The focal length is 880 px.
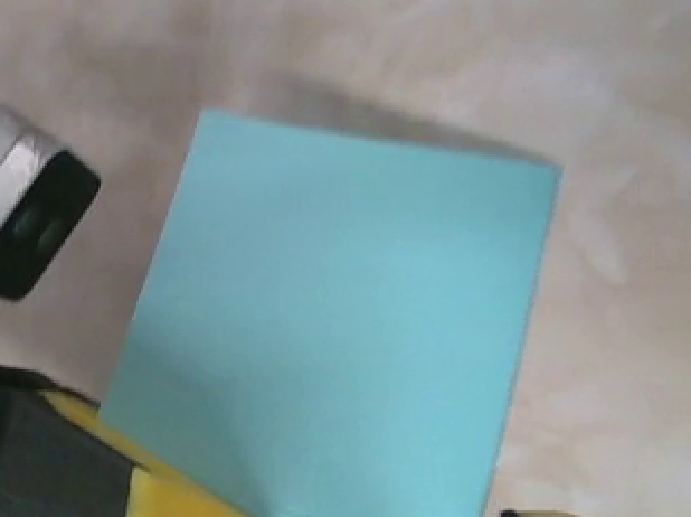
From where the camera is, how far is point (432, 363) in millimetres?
223

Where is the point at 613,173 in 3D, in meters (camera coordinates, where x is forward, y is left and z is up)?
(0.211, -0.060, 0.020)

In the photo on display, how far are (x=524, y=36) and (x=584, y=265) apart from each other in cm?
6.1

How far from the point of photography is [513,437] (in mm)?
212

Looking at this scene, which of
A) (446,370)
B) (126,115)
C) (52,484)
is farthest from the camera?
(126,115)

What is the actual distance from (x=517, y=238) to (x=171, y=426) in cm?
11.2

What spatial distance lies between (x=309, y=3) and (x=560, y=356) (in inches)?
5.25

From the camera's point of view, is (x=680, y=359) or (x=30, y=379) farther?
(x=30, y=379)

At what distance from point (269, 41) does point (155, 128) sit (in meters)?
0.054

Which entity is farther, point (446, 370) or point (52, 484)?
point (446, 370)

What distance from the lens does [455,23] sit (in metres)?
0.242

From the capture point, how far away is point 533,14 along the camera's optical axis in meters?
0.229

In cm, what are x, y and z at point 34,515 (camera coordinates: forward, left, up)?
(18.6, 6.8, -5.6)

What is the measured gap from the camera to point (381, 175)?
0.795 ft

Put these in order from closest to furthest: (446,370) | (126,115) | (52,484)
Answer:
(52,484)
(446,370)
(126,115)

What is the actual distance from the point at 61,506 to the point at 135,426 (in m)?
0.075

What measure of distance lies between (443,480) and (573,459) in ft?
0.100

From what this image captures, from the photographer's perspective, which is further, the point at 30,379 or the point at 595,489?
the point at 30,379

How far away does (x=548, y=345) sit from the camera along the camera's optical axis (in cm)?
21.1

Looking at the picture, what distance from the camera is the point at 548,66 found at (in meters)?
0.224

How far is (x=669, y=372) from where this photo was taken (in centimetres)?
19.6

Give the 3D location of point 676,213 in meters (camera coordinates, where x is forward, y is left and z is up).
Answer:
(0.202, -0.070, 0.010)

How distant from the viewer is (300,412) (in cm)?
23.6
